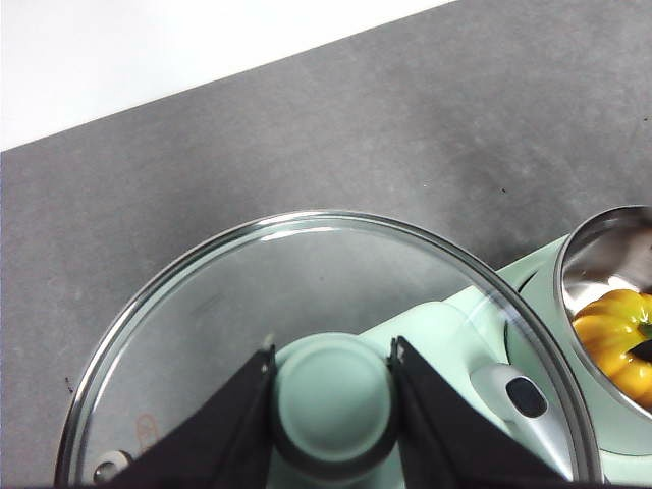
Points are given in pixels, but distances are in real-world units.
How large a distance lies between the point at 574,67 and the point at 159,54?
19.89 inches

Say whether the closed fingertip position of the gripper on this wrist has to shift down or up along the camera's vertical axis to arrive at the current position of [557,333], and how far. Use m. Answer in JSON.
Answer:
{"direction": "down", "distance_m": 0.026}

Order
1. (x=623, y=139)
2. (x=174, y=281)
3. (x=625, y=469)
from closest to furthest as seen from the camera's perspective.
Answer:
(x=174, y=281)
(x=625, y=469)
(x=623, y=139)

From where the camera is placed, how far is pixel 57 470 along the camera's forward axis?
13.0 centimetres

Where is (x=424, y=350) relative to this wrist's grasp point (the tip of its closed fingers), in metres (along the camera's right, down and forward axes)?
(0.063, 0.045, 0.204)

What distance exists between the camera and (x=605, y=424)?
292 millimetres

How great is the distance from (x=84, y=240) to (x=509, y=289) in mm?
418

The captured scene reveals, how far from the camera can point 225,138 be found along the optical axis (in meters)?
0.519

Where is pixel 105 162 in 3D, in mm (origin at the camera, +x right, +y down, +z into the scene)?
(-243, -88, 495)

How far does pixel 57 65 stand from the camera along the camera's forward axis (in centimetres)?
44.0

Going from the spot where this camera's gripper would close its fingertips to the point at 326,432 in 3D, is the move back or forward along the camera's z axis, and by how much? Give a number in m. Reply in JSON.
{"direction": "back", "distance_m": 0.025}

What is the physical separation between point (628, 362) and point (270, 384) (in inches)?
11.45

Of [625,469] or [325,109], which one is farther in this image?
[325,109]

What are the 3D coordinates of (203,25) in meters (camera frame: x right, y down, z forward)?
(-0.136, -0.228, 0.485)

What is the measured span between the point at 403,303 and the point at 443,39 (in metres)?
0.405

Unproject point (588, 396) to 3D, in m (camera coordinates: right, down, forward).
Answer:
(0.156, 0.094, 0.286)

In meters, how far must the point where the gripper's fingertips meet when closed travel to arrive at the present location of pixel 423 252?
0.060

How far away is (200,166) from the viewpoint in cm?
49.8

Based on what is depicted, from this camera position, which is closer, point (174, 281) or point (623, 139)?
point (174, 281)

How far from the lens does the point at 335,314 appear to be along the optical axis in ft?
1.345

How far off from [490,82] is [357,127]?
187 millimetres

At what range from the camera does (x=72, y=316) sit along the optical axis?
1.352 ft

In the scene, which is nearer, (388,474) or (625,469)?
(388,474)

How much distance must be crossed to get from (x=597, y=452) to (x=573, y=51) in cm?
62.2

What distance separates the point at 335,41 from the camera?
0.604m

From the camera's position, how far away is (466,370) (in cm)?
31.8

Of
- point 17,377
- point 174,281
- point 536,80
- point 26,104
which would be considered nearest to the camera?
point 174,281
